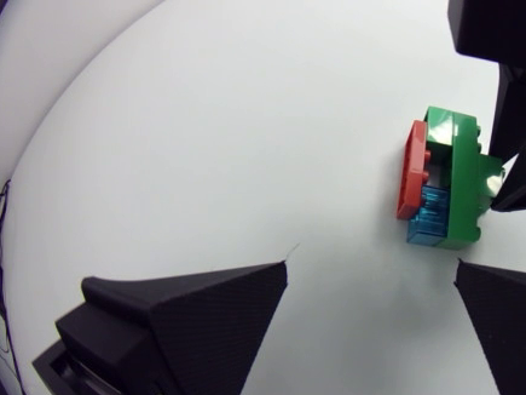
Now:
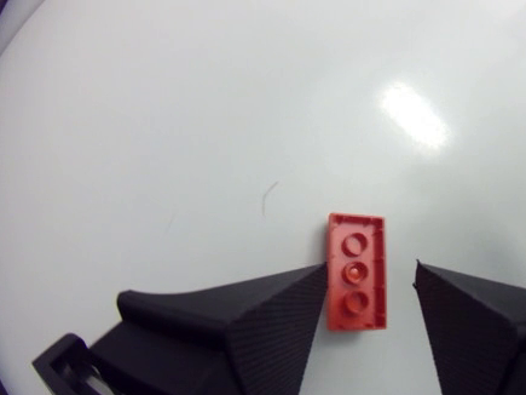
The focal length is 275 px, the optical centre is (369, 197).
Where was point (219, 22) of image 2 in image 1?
[250, 95]
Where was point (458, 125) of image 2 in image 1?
hidden
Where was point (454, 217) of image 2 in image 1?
hidden
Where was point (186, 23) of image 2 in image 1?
[222, 96]
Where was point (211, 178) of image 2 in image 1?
[244, 238]
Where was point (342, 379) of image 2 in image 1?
out of view
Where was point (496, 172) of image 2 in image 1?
[519, 224]
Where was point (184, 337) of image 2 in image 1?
on the gripper
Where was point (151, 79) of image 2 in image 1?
[194, 148]
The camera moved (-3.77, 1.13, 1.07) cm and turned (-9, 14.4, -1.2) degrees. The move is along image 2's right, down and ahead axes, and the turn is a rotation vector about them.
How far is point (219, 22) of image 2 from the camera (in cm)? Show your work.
Match in image 1: (250, 95)
Lens distortion: too large to triangulate
Depth by eye ≈ 16.2 cm
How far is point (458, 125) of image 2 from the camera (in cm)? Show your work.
Match in image 1: hidden, so can't triangulate
Depth by eye ≈ 20.6 cm
